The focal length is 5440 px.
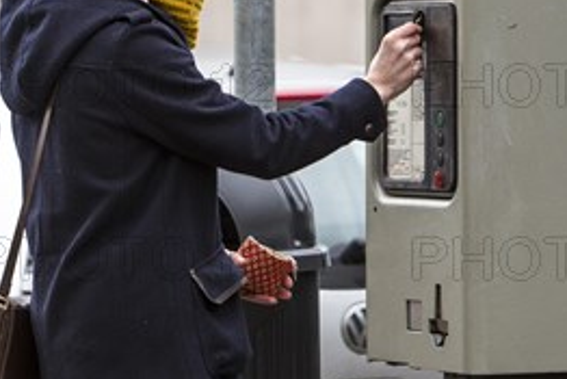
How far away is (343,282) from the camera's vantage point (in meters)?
12.9

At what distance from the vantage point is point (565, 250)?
10.4 m

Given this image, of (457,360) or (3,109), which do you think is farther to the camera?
(3,109)

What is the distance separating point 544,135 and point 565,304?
0.32 m

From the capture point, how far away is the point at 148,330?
9593 mm

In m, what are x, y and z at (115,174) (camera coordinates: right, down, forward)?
(-0.30, -0.03, 9.67)

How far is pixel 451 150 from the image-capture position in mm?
10249

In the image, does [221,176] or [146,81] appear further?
[221,176]

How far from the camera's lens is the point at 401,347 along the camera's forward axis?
10516 mm

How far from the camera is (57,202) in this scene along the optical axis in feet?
32.0

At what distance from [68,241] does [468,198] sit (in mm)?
852

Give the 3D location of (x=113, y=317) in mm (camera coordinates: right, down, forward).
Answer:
(-300, 226, 9616)

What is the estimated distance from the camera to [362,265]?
1296 cm

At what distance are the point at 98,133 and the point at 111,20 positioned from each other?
0.20m

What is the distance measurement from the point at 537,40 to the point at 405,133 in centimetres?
36

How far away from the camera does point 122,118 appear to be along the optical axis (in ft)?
31.6

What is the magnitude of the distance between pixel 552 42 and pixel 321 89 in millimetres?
3031

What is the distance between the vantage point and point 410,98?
10.4 m

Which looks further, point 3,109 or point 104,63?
point 3,109

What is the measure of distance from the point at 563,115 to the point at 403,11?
366 mm

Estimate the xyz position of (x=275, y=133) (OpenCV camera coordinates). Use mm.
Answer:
(-14, -101, 9766)
